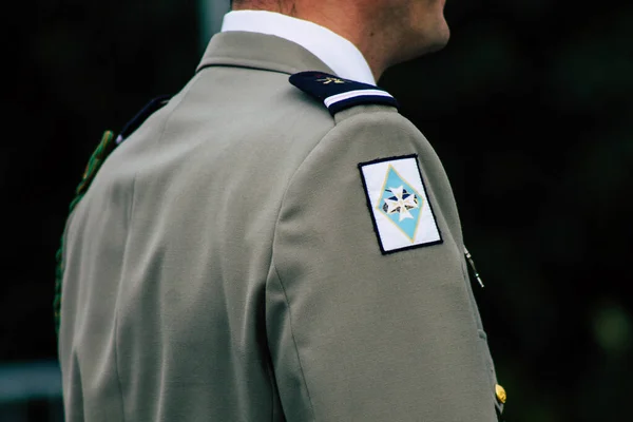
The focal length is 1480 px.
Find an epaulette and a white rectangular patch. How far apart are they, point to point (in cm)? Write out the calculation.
Epaulette: at (340, 91), depth ≈ 125.4 cm
White rectangular patch: at (399, 204), depth ≈ 121.7 cm
Gap across the image ≈ 10.7 cm
Depth gap = 125.4 − 121.7 = 3.7 cm
Distance = √(gap across the image² + depth gap²) = √(10.7² + 3.7²) = 11.3 cm
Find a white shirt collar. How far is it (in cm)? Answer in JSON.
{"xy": [306, 39], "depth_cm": 136.2}
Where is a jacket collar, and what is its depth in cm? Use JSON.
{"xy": [260, 54], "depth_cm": 137.7}
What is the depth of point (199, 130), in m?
1.333
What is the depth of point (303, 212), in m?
1.191
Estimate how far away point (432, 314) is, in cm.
118.6
